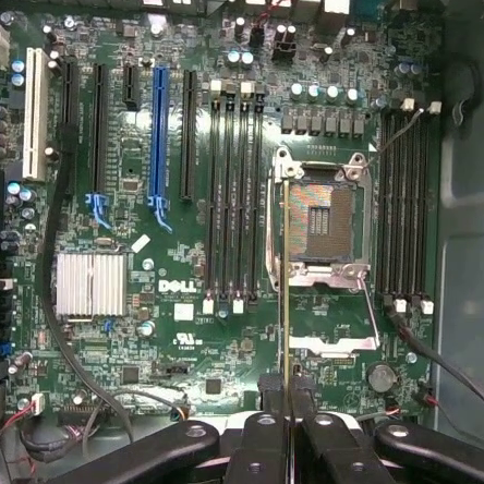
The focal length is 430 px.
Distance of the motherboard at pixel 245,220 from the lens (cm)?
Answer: 30.7 centimetres
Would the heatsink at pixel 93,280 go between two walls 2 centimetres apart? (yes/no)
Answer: no
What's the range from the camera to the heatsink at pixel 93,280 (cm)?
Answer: 29.2 centimetres
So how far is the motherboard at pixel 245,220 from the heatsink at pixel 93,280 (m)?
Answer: 0.113 metres
